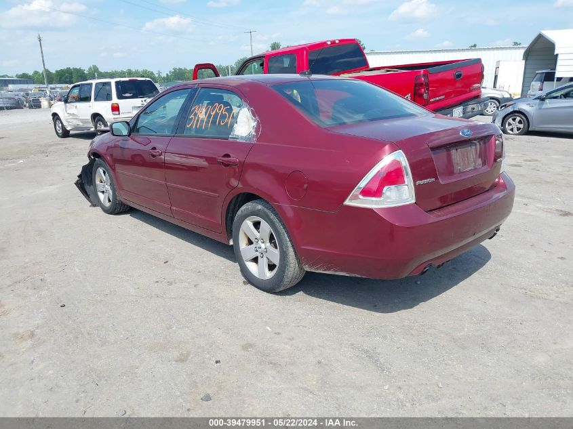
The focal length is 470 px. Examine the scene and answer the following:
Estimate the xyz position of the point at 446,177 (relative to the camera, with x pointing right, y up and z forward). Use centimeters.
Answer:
(107, 25, 312)

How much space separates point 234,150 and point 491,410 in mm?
2504

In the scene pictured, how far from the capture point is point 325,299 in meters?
3.64

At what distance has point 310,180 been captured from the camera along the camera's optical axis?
3.15 metres

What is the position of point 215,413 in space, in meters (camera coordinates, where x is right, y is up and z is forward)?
(-0.37, -1.05, 2.47)

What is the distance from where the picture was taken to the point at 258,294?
3.77 meters

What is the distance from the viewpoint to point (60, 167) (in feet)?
33.3

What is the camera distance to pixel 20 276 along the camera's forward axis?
4.33 meters

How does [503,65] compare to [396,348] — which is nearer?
[396,348]

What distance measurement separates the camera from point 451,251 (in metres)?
3.20

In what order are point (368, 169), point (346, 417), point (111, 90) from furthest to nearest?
point (111, 90) > point (368, 169) > point (346, 417)

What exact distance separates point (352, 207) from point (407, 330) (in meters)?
0.94

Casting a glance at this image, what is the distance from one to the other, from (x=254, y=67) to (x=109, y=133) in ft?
20.1

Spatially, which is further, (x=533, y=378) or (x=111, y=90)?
(x=111, y=90)

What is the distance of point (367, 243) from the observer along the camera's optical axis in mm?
2971

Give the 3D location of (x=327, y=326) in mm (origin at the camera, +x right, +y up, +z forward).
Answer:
(283, -779, 3254)

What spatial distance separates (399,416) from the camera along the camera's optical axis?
239cm

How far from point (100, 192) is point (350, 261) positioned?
4.34m

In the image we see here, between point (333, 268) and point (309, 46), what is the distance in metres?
7.26

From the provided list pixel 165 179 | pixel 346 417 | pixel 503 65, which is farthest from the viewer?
pixel 503 65

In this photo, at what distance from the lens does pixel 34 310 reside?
3664 mm

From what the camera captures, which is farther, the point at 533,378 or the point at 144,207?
the point at 144,207

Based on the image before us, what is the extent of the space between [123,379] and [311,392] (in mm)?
1122
